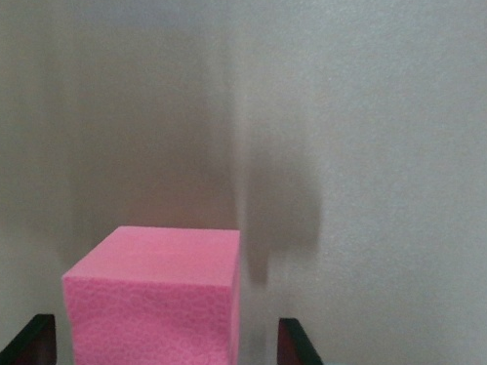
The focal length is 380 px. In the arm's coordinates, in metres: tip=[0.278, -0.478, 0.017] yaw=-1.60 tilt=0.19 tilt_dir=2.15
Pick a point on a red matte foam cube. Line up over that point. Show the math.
Red matte foam cube: at (154, 337)
Spot straight below the gripper: (167, 337)
Offset right in the image ≈ 0.004 m
Offset up in the image ≈ 0.021 m
Image right, in the arm's axes = (cos(yaw), sin(yaw)) = (cos(-1.60), sin(-1.60)) = (-0.029, -1.000)
Image up, in the arm's axes = (-sin(yaw), cos(yaw)) = (1.000, -0.029)
Move = offset right × image right + offset up × image up = 0.004 × (-0.029, -1.000) + 0.021 × (1.000, -0.029) = (0.021, -0.005) m
New position = tip + move = (0.278, -0.478) + (0.021, -0.005) = (0.299, -0.483) m
Distance to move = √(0.021² + (-0.005)²) = 0.022 m
Lined up to begin with (within 0.02 m)? 0.022 ≥ 0.02, so no
